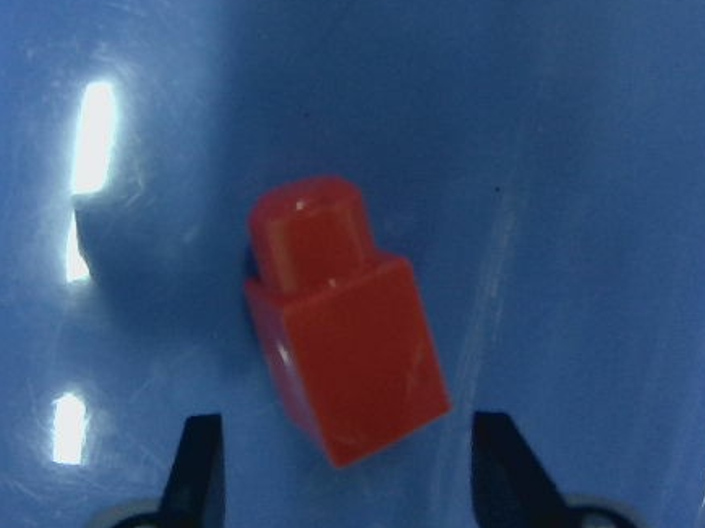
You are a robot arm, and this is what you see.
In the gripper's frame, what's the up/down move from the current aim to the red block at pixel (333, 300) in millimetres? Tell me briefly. Just 32 mm up.
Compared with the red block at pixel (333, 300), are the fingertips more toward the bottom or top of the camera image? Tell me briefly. The fingertips are nearer the bottom of the camera image than the red block at pixel (333, 300).
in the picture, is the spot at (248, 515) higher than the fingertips No.
